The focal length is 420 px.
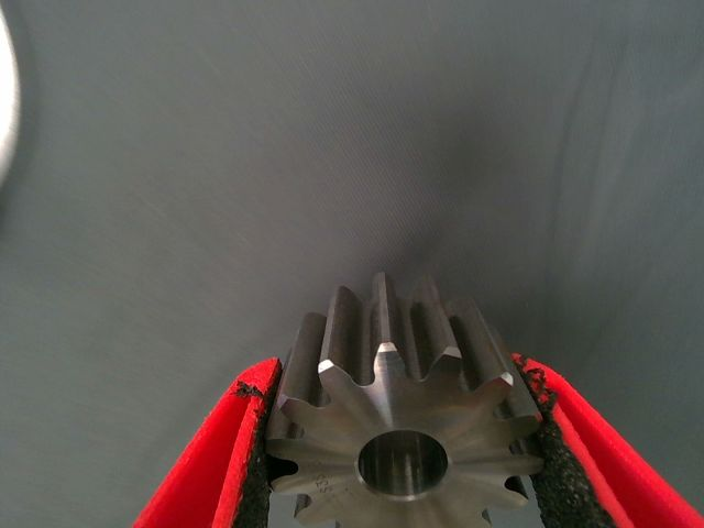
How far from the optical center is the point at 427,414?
7.1 cm

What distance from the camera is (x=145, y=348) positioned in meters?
0.17

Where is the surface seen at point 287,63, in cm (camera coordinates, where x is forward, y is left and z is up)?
(13.7, 2.3, 6.4)

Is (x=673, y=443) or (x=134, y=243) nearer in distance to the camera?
(x=134, y=243)

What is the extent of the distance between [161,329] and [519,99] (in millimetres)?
159

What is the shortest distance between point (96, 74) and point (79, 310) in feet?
0.28

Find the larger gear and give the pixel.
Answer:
(403,429)

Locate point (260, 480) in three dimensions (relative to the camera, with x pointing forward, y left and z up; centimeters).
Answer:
(7.2, 1.7, -3.8)

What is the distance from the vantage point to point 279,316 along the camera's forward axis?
0.17m

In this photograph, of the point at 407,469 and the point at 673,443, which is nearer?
the point at 407,469

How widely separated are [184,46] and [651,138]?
0.17 metres

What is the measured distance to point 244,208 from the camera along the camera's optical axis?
0.15 m

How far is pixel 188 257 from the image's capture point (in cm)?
15.6

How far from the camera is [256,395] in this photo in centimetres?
7.6

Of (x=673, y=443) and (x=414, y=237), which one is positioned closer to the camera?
(x=414, y=237)

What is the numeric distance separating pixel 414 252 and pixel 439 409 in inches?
3.73

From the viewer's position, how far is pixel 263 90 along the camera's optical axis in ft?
0.46

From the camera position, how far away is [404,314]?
0.08 metres
